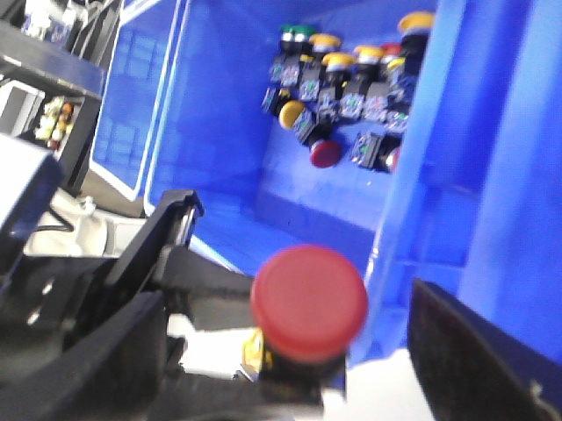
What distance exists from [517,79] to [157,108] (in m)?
0.473

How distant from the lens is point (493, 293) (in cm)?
16.1

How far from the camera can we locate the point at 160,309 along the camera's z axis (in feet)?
0.366

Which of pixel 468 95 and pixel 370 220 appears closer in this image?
pixel 468 95

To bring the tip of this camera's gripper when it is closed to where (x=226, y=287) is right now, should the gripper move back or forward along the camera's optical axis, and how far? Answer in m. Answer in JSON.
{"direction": "forward", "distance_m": 0.057}

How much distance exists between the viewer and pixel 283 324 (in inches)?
5.09

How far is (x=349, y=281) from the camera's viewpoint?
0.137 meters

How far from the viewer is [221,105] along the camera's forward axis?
1.871ft

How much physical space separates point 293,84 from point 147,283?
1.302 feet

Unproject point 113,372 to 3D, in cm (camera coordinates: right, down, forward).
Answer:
(-3.3, 3.3, 8.5)

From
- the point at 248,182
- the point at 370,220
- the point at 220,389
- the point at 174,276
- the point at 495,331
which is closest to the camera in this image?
the point at 495,331

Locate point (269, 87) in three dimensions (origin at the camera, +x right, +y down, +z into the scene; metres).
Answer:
(-0.021, -0.157, 0.592)

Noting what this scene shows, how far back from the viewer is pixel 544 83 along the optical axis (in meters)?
0.155

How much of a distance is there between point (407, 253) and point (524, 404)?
0.499ft

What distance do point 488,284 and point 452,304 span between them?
75mm

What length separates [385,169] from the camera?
405 mm

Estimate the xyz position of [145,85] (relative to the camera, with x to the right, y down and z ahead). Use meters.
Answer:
(-0.297, -0.248, 0.923)

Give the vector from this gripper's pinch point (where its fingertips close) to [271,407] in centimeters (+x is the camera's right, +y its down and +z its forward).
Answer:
(-0.5, 4.2, 3.8)

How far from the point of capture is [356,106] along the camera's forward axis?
43.0 centimetres

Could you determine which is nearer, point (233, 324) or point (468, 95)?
point (233, 324)

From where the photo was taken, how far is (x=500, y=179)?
165 mm

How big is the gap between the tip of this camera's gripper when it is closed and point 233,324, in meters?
0.069

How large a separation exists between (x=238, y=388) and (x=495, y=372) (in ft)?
0.349

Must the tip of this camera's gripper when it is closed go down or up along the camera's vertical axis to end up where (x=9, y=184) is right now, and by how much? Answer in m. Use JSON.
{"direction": "up", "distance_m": 0.038}

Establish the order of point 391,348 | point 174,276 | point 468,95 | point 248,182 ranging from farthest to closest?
point 248,182 → point 391,348 → point 468,95 → point 174,276

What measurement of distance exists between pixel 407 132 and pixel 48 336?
0.168 metres

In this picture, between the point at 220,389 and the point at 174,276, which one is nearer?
the point at 220,389
